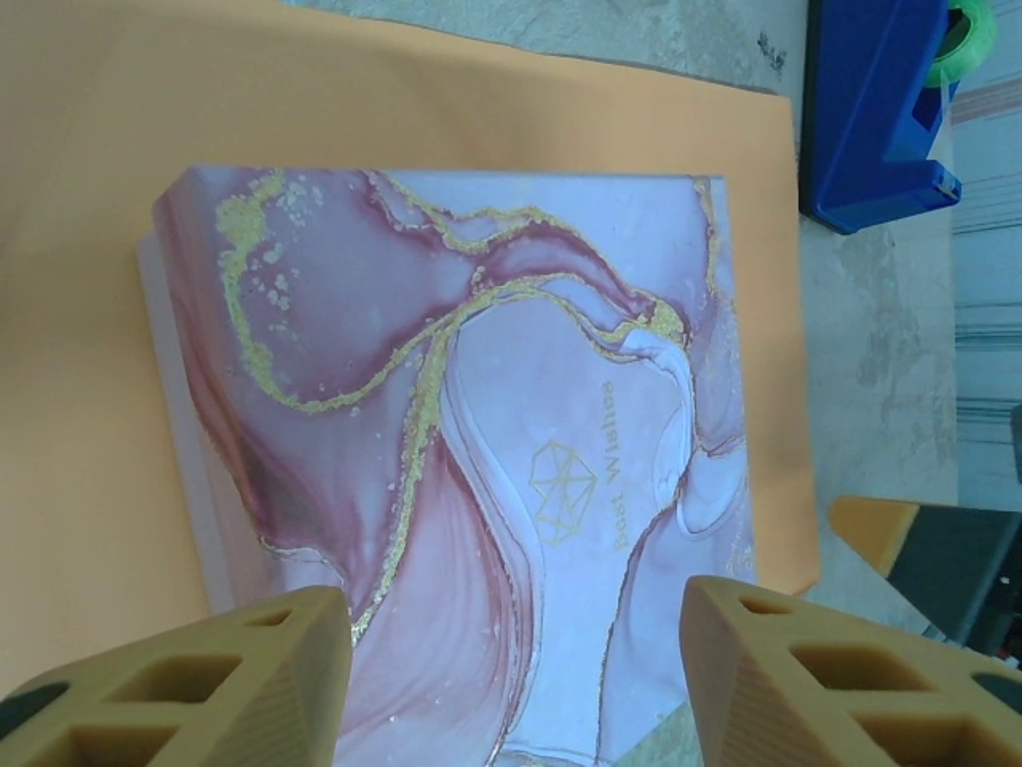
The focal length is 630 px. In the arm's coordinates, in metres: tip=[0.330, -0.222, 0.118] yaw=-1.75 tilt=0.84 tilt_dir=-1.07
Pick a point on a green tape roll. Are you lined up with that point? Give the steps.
Green tape roll: at (966, 47)
Where the gripper would land if it went straight down: (397, 562)
Offset right in the image ≈ 0.333 m
Offset up in the image ≈ 0.218 m
Image right, in the arm's axes = (cos(yaw), sin(yaw)) = (cos(-1.75), sin(-1.75)) = (-0.178, -0.984)
Image up, in the arm's axes = (-sin(yaw), cos(yaw)) = (0.984, -0.178)
Move = offset right · image right + offset up · image up = 0.333 · (-0.178, -0.984) + 0.218 · (0.984, -0.178) = (0.155, -0.366) m
Target = tip + move = (0.330, -0.222) + (0.155, -0.366) = (0.485, -0.588) m
Distance to move = √(0.155² + (-0.366)²) = 0.397 m
Lined up (within 0.02 m)? 0.397 ≥ 0.02, so no
